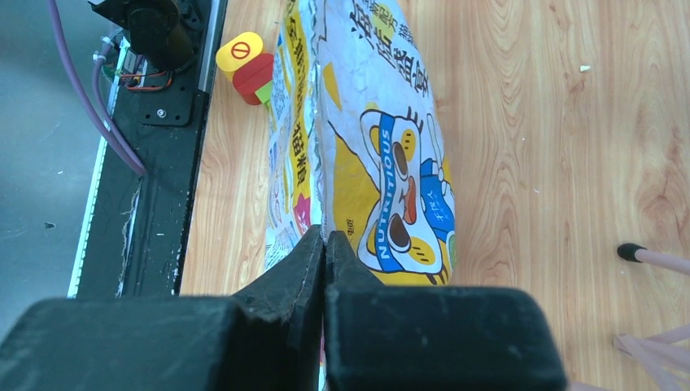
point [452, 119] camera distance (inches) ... 17
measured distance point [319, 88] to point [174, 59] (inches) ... 14
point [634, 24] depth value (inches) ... 17
